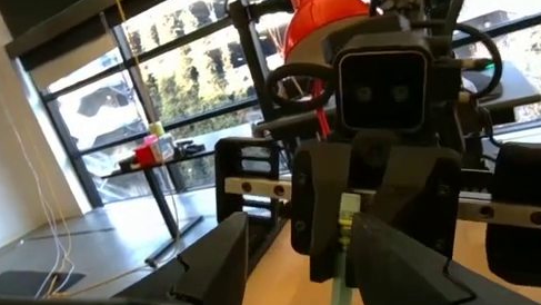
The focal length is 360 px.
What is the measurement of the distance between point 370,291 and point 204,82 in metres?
3.57

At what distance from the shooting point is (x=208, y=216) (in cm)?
321.6

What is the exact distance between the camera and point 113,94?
3967mm

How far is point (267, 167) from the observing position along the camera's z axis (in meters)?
0.23

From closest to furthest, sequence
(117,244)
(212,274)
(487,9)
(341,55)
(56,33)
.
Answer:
(212,274)
(341,55)
(487,9)
(117,244)
(56,33)

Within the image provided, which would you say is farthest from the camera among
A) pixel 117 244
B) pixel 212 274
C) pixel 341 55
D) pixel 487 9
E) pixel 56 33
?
pixel 56 33

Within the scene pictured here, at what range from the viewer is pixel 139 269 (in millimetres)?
2712

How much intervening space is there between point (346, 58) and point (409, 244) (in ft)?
0.44

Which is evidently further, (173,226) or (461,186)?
(173,226)

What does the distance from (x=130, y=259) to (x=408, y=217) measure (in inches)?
123.06

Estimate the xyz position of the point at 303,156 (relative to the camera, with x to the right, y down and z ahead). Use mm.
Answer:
(18, 2, 193)

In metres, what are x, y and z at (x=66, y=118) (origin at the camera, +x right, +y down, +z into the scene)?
(-2.474, -0.408, 4.330)

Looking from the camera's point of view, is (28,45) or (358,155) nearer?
(358,155)

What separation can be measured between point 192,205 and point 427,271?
3.68 metres

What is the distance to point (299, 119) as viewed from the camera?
114.2 cm

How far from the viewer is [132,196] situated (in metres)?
4.39

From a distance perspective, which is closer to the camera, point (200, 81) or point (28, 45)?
point (200, 81)

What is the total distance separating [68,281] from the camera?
2905 millimetres

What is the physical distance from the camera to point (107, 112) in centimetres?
409.0

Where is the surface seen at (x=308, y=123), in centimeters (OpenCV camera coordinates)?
(11.7, -9.1, 112.6)

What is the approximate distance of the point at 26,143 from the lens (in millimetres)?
4041

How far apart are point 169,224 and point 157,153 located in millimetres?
889

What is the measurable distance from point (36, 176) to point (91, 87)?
4.017ft
